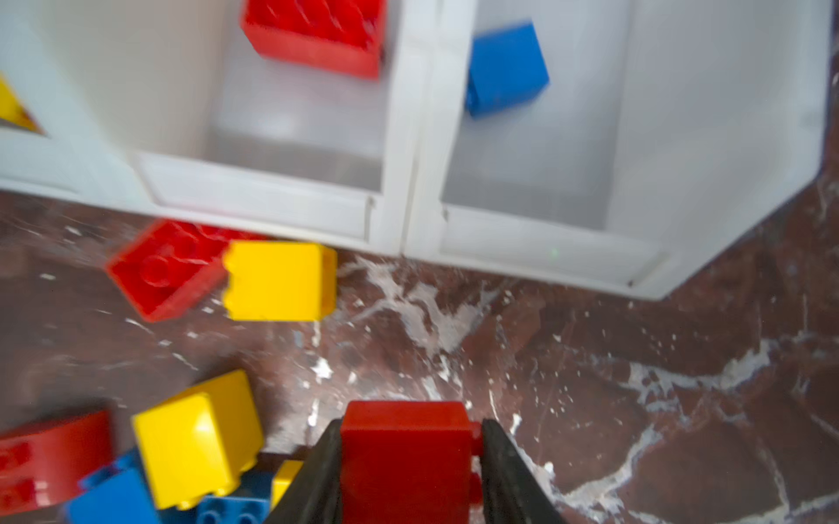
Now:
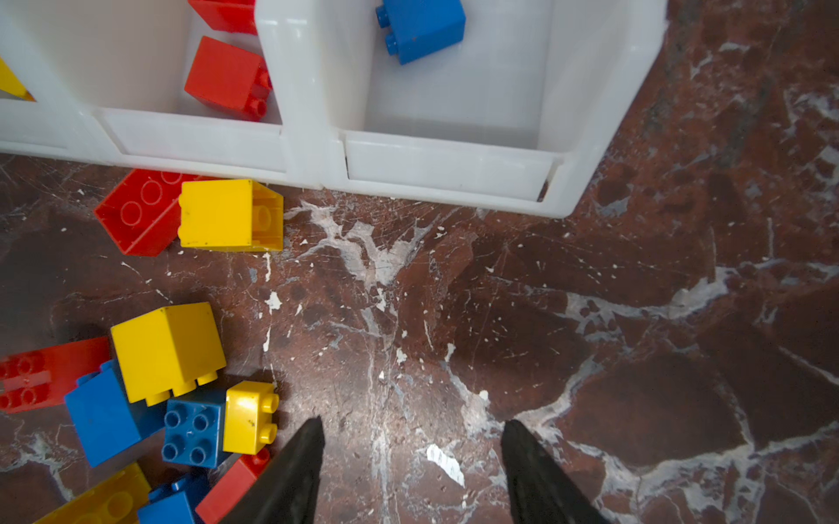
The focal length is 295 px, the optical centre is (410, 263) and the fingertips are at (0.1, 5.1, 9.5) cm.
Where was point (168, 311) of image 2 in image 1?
[210, 395]
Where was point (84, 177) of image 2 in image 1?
[78, 212]
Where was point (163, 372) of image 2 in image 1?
[204, 470]
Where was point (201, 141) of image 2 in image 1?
[265, 200]
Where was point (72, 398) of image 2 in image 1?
[77, 506]
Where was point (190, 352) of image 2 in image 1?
[234, 441]
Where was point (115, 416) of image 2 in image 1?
[134, 521]
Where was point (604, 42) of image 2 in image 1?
[736, 155]
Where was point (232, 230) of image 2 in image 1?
[296, 302]
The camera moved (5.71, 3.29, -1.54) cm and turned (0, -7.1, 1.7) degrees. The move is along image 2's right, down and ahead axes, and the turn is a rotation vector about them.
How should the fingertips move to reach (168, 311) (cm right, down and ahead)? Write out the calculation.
Match in image 1: (210, 395)
Lens distortion: small
Without the rotation = (210, 395) rotated by (0, 7.1, -1.7) degrees = (263, 391)
Disparity in x = 263 - 168 = 95 px
Pixels from centre = 263 - 410 = -147 px
Depth = (focal length * move right - pixels from centre * move ahead) / disparity = (295 * 5.71 - (-147) * (-1.54)) / 95 = (1684.45 - 226.38) / 95 = 1458.07 / 95 = 15.3 cm
Right of the camera = (x - centre x) * depth / focal length = (168 - 410) * 15.3 / 295 = -12.6 cm
Down from the camera = (y - centre y) * depth / focal length = (311 - 263) * 15.3 / 295 = 2.5 cm
From the fingertips = (right, down, depth) - fingertips = (-12.6, 2.5, 15.3) - (0.1, 5.1, 9.5) = (-12.7, -2.6, 5.8) cm
Between the fingers? no
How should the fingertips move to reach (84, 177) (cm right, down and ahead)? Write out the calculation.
Match in image 1: (78, 212)
Lens distortion: small
Without the rotation = (78, 212) rotated by (0, 7.1, -1.7) degrees = (150, 226)
Disparity in x = 150 - 84 = 66 px
Pixels from centre = 150 - 410 = -260 px
Depth = (focal length * move right - pixels from centre * move ahead) / disparity = (295 * 5.71 - (-260) * (-1.54)) / 66 = (1684.45 - 400.4) / 66 = 1284.05 / 66 = 19.5 cm
Right of the camera ~ -21.6 cm
Down from the camera ~ -5.3 cm
From the fingertips = (right, down, depth) - fingertips = (-21.6, -5.3, 19.5) - (0.1, 5.1, 9.5) = (-21.7, -10.4, 10.0) cm
Between the fingers? no
